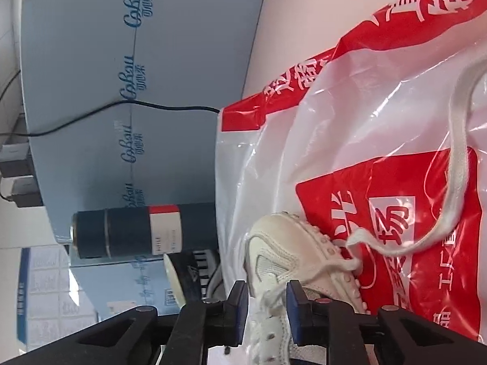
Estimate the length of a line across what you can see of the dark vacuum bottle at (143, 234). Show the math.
Real size ~ 6.3 cm
Opposite edges: (142, 206), (145, 255)
Size in pixels = sqrt((145 - 142)**2 + (255 - 206)**2) = 49 px
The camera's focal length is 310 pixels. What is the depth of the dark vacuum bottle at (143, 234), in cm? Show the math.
Distance = focal length * real size / size in pixels = 310 * 6.3 / 49 = 39.9 cm
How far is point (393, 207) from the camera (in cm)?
15.3
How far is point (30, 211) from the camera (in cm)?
239.7
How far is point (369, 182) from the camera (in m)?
0.168
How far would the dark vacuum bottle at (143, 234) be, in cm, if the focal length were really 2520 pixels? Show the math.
Distance = focal length * real size / size in pixels = 2520 * 6.3 / 49 = 324.0 cm
